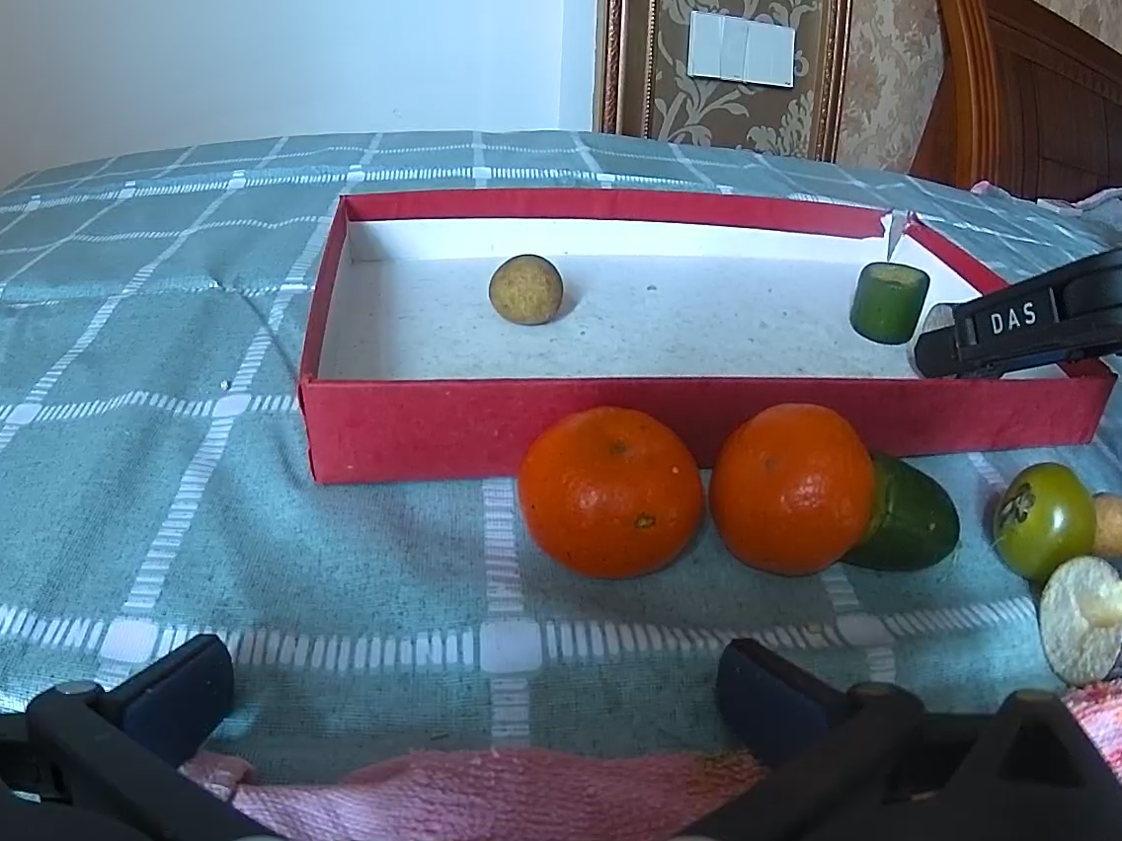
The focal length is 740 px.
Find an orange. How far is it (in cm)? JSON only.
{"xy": [608, 485], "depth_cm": 16.4}
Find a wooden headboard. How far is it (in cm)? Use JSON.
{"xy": [1037, 111], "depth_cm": 91.6}
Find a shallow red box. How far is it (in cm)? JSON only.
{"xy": [707, 306], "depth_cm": 30.9}
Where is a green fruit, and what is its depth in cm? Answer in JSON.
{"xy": [1042, 524], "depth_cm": 16.1}
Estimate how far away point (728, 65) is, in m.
0.815
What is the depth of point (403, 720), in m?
0.144
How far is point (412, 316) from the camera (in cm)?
29.3
